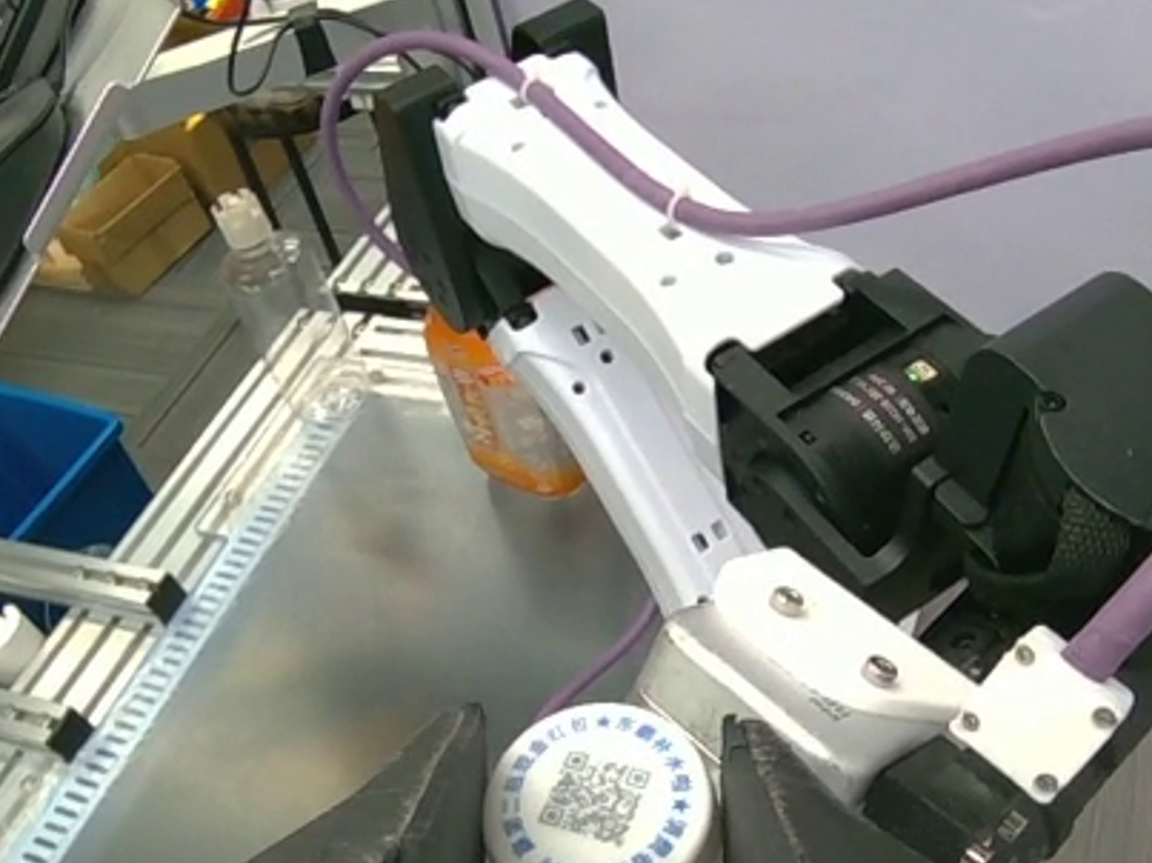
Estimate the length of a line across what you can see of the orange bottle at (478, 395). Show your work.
True span ~ 15.2 cm
Endpoints: (424, 319), (551, 498)
Apparent span = sqrt((551 - 424)**2 + (498 - 319)**2) = 219 px
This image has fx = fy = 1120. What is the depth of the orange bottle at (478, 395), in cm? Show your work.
Depth = focal length * true span / apparent span = 1120 * 15.2 / 219 = 77.7 cm
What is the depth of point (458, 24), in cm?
64.4
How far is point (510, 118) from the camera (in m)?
0.390
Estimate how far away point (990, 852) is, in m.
0.161
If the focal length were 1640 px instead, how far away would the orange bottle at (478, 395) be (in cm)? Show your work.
Depth = focal length * true span / apparent span = 1640 * 15.2 / 219 = 113.8 cm
